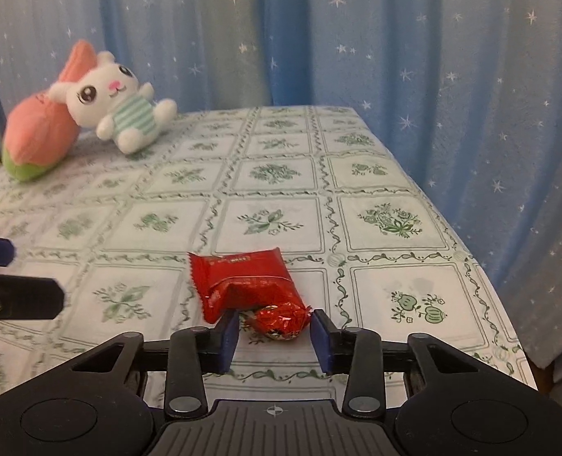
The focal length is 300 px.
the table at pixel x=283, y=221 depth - 253 mm
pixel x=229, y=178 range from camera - 318 mm
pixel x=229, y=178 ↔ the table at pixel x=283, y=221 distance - 99 mm
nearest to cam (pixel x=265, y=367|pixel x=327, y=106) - Pixel x=265, y=367
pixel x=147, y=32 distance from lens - 559 mm
